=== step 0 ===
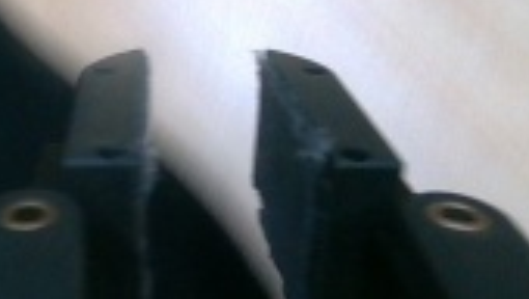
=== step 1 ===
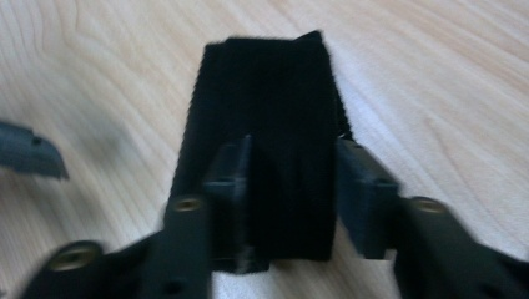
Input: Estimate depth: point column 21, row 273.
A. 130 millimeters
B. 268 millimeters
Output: A. 130 millimeters
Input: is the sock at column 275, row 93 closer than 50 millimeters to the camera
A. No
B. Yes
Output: A. No
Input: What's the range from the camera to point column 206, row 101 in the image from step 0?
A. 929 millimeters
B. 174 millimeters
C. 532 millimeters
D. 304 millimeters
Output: B. 174 millimeters
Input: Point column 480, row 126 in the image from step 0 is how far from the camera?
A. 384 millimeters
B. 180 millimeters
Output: B. 180 millimeters
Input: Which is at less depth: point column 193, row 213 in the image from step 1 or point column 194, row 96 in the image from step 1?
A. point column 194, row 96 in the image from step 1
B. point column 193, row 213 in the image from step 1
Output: B. point column 193, row 213 in the image from step 1
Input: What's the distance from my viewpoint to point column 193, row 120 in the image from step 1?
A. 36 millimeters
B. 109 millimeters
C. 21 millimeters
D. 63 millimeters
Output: B. 109 millimeters
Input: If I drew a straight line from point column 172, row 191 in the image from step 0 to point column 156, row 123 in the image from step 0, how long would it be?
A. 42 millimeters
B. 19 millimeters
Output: B. 19 millimeters
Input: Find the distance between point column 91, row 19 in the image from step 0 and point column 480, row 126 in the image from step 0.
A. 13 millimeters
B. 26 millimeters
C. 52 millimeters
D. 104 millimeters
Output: D. 104 millimeters
